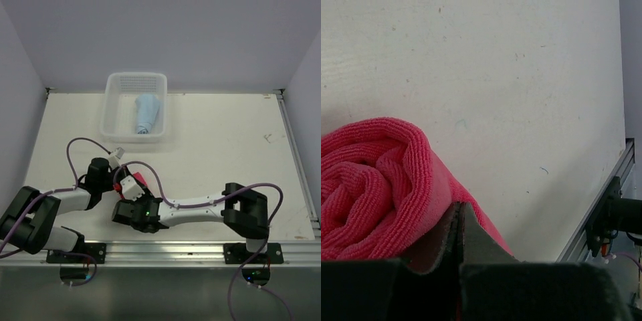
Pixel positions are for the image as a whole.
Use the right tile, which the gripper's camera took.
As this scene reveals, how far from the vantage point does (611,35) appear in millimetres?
531

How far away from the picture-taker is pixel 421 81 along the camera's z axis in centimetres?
17.3

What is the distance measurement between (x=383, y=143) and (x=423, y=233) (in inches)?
1.93

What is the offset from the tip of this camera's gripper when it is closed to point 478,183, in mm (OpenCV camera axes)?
(9, -7, 74)

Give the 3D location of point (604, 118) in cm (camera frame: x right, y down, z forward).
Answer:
(24.1, -8.3, 51.1)

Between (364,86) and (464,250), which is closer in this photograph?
(464,250)

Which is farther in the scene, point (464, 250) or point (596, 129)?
point (596, 129)

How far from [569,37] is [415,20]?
0.268 metres

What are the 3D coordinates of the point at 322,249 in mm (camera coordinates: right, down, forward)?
(-61, 34, 97)

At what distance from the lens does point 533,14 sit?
284mm

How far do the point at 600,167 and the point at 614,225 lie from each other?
0.111 metres

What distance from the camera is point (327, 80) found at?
128 mm

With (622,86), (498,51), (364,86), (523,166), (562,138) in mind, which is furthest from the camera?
(622,86)

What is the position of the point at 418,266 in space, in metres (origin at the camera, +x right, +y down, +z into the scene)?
(-0.016, 0.027, 0.066)

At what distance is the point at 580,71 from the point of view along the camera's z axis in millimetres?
403

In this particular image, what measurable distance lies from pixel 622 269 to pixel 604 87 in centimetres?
46.2

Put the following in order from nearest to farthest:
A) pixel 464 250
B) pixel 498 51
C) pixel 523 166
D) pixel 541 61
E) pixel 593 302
pixel 593 302, pixel 464 250, pixel 498 51, pixel 523 166, pixel 541 61

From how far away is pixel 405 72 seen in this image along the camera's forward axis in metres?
0.163

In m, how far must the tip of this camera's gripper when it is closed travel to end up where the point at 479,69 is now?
0.125

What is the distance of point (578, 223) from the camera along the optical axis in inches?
16.58

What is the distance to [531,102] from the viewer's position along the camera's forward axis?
287 millimetres

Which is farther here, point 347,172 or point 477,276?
point 347,172

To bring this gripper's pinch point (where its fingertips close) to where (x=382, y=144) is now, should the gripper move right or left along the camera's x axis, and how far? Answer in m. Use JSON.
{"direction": "left", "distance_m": 0.035}

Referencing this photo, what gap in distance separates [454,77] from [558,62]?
197mm

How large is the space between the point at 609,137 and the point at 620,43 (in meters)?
0.226

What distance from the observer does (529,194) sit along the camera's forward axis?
29.0 centimetres

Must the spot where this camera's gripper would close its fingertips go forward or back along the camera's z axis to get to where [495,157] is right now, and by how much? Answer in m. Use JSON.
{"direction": "forward", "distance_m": 0.091}
